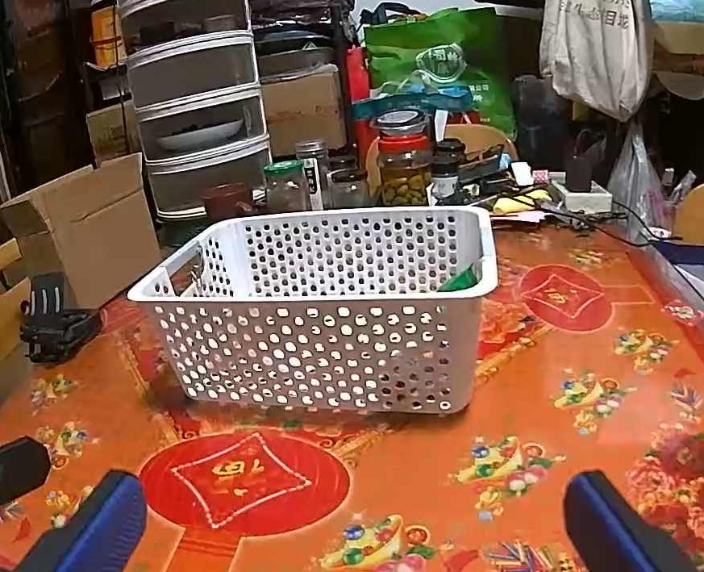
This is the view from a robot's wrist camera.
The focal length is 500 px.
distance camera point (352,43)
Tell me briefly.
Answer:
About 132.0 cm.
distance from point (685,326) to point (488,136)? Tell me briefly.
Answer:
Roughly 84.9 cm.
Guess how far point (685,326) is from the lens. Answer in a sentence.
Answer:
It's roughly 47.0 cm from the lens.
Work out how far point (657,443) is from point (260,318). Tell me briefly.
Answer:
Looks like 33.4 cm.
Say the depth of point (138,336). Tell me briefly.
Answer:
59.6 cm from the camera.
